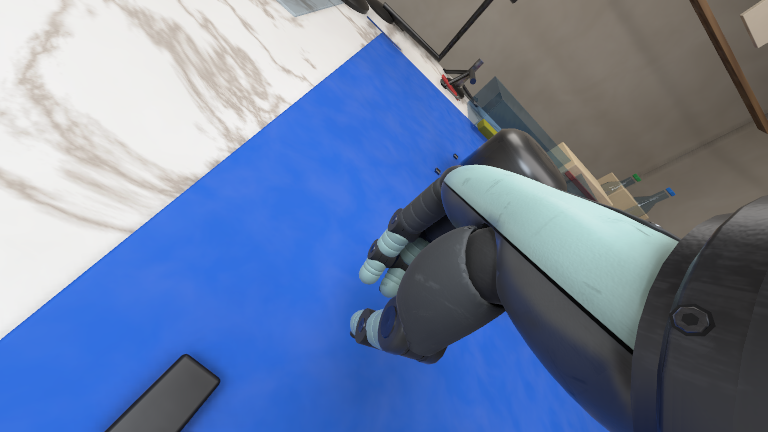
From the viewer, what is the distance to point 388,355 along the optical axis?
26.9cm

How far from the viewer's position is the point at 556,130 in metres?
2.575

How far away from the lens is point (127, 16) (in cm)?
29.1

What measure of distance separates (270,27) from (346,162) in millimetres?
288

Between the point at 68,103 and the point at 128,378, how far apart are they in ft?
0.716

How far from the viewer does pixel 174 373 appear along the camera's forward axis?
160 millimetres

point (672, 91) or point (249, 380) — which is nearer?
point (249, 380)

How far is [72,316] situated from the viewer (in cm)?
15.5

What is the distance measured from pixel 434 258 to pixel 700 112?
3.516 metres

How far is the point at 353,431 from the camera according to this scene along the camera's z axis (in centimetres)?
21.5

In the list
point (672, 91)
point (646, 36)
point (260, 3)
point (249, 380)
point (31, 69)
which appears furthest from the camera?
point (672, 91)

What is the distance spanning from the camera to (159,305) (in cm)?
18.1

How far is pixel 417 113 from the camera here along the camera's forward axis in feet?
2.149

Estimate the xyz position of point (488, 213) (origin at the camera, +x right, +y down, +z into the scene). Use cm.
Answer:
(3.1, -0.1, 7.9)

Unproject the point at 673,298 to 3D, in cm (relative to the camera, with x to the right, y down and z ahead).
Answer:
(4.1, 1.2, 3.9)

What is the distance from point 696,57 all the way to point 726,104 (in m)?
0.529

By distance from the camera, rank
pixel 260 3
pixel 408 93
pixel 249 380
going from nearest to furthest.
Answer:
pixel 249 380
pixel 260 3
pixel 408 93

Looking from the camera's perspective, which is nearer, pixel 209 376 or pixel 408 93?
pixel 209 376

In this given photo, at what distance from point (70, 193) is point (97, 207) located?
17 millimetres

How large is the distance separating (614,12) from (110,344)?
3005 millimetres

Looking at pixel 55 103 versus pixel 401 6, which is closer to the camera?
pixel 55 103

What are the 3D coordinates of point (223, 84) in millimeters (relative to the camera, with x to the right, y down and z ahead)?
(-194, -159, 327)

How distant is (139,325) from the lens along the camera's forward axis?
0.170 meters
